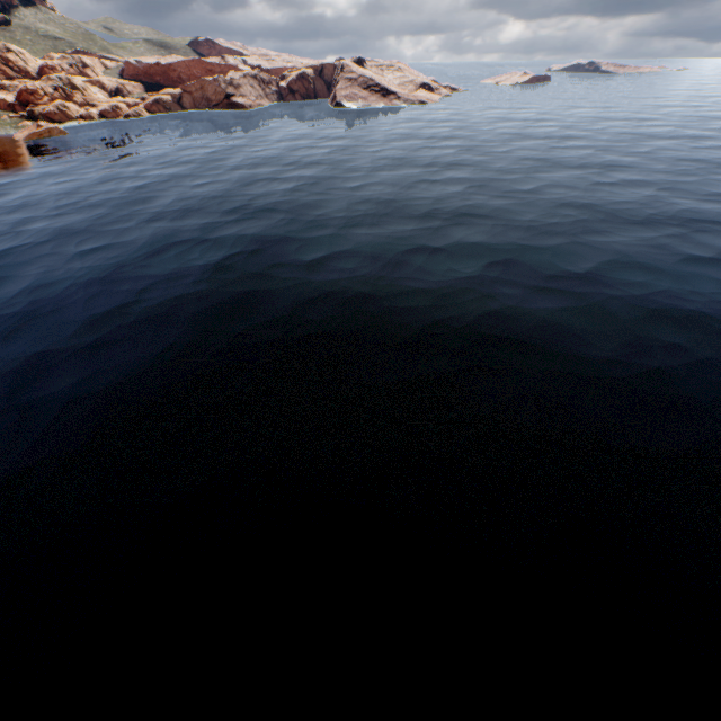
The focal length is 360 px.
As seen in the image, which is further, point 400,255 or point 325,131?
point 325,131

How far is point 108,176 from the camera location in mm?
49906

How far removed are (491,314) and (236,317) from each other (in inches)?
618

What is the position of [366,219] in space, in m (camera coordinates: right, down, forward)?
(0.60, -13.65, 34.81)

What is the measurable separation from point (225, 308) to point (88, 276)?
41.5 ft

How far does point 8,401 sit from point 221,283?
13251 mm

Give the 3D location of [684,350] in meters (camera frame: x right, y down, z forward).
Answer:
(16.96, -0.50, 18.88)

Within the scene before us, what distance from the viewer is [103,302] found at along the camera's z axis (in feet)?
79.1

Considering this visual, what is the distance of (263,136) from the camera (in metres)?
70.5

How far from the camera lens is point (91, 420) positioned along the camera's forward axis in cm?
1625

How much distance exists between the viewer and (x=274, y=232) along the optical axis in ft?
107

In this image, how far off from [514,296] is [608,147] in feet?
171

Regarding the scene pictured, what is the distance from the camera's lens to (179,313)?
22797 mm

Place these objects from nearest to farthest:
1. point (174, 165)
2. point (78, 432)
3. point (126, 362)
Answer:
point (78, 432) < point (126, 362) < point (174, 165)

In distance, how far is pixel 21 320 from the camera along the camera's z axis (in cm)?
2273

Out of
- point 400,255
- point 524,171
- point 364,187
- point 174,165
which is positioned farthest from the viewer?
point 174,165

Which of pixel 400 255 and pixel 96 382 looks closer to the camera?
pixel 96 382

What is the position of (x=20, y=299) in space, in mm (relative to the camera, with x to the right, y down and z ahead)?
(-23319, -4215, 24750)

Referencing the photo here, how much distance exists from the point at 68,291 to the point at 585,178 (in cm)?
5359

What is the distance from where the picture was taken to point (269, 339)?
2055 cm

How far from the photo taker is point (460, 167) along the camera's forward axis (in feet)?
160

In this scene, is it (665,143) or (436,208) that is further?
(665,143)

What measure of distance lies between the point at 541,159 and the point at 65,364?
59.4 metres
